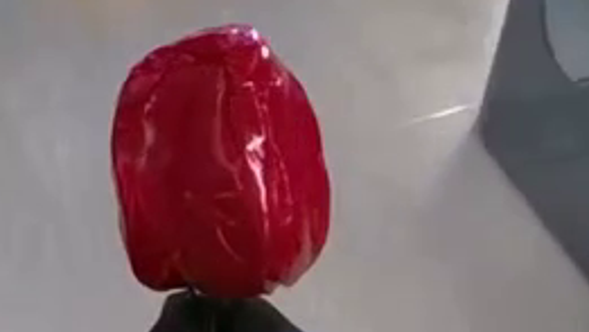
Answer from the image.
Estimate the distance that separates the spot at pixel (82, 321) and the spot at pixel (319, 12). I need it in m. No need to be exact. 0.20 metres.
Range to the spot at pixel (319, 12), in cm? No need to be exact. 36 centimetres.
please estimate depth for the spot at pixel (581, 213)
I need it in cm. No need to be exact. 27 centimetres.
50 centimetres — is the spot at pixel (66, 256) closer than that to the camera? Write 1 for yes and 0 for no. 1
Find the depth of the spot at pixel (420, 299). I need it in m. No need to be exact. 0.26 metres.
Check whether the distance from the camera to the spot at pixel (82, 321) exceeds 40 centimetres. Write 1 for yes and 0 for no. 0
